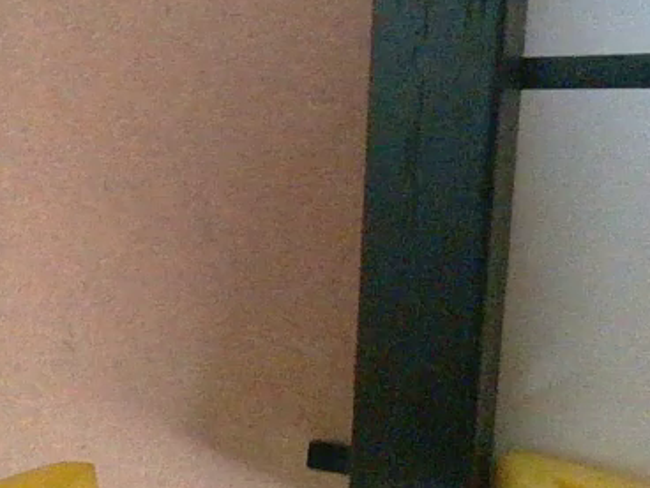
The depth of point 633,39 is 8.4 cm.
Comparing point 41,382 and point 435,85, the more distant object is point 41,382.
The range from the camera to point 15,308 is 12.7 cm.
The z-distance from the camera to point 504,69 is 7.9 cm.
